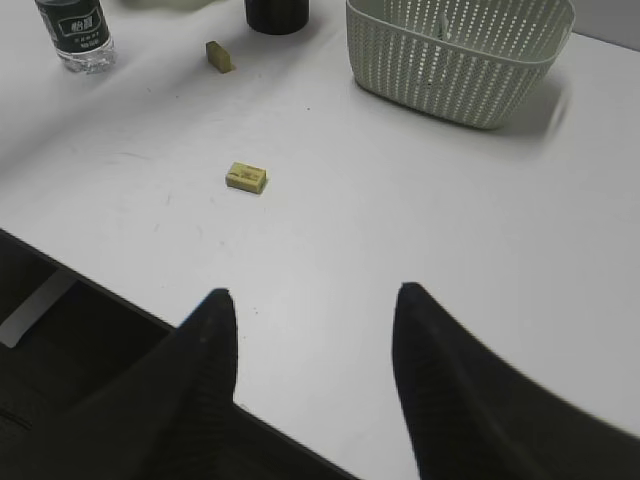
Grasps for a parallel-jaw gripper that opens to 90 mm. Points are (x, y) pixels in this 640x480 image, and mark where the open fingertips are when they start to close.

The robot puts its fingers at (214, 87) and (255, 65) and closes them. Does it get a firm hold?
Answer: No

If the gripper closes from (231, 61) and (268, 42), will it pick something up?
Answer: No

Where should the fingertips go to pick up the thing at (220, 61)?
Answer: [[197, 72], [236, 52]]

